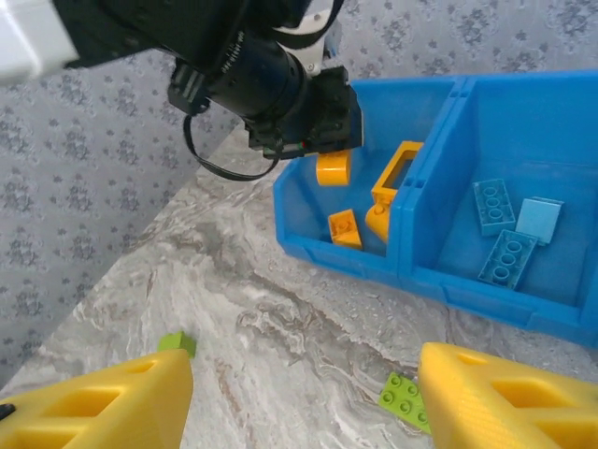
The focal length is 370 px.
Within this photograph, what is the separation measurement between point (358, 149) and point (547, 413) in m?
0.494

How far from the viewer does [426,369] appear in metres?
0.088

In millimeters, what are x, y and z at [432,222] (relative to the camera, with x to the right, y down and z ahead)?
(134, -3, 370)

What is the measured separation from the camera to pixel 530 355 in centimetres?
30.9

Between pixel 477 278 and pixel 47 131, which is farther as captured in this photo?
pixel 47 131

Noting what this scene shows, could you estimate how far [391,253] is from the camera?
33.9cm

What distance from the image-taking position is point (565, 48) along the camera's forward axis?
0.459 m

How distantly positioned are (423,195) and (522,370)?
0.895ft

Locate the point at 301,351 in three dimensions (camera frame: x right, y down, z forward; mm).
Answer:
(1, 135, 391)

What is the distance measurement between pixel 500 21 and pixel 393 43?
0.153 m

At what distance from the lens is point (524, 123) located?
0.401 meters

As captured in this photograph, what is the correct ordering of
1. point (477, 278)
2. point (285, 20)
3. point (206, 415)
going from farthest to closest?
1. point (206, 415)
2. point (477, 278)
3. point (285, 20)

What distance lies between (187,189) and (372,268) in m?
0.443

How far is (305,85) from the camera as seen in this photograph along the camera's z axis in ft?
0.878

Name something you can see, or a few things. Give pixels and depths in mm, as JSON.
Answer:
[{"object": "lime green brick", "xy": [405, 398], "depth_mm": 316}, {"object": "blue bin", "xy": [341, 255], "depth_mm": 382}, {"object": "marble-patterned table", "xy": [262, 299], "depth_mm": 453}]

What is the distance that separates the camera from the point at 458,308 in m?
0.337

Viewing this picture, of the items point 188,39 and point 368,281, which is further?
point 368,281

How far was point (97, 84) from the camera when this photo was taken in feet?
1.950
